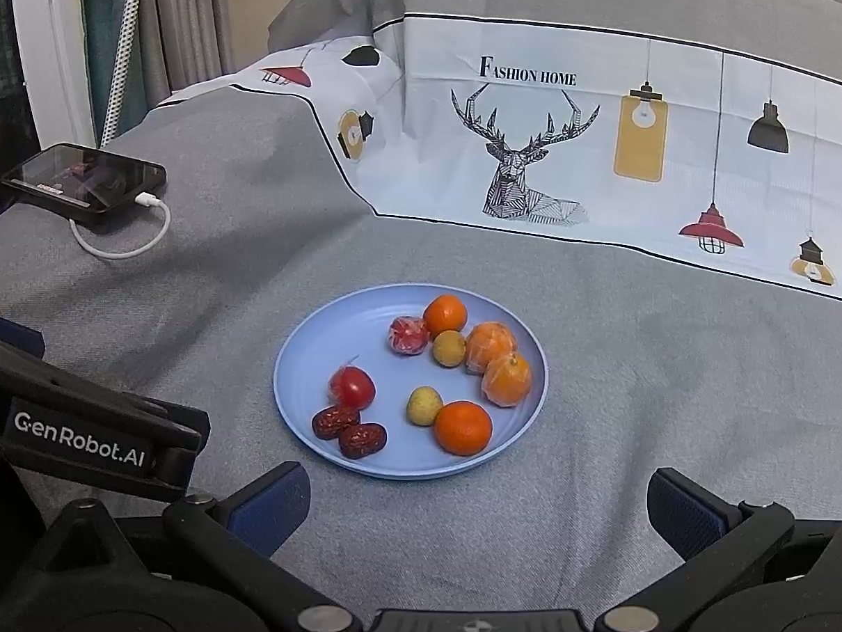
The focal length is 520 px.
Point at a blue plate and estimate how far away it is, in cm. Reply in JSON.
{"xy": [346, 328], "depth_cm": 41.7}
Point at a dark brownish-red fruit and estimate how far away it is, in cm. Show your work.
Pixel: (358, 441)
Edges: (339, 447), (385, 431)
Apparent size = √((385 − 339)² + (447 − 431)²) = 49 px
True size ≈ 3.2 cm
Distance = focal length × true size ÷ apparent size = 520 × 3.2 ÷ 49 = 34.0 cm
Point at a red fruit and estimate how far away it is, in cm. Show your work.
Pixel: (351, 388)
Edges: (329, 379), (375, 395)
Apparent size = √((375 − 329)² + (395 − 379)²) = 49 px
True size ≈ 3.4 cm
Distance = focal length × true size ÷ apparent size = 520 × 3.4 ÷ 49 = 36.1 cm
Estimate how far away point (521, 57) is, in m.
0.597
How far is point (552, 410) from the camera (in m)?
0.375
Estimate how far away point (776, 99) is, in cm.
53.0
